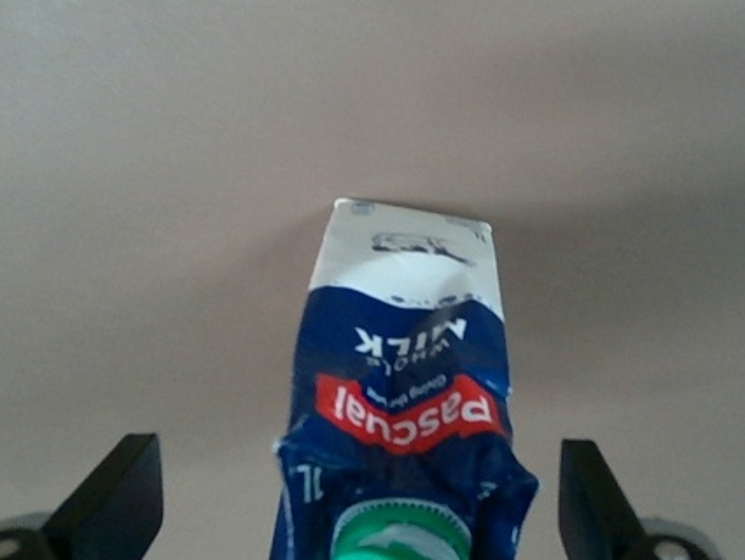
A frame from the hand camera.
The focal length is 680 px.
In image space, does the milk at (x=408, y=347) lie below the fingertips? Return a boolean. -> false
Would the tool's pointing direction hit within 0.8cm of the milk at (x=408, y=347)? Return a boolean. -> false
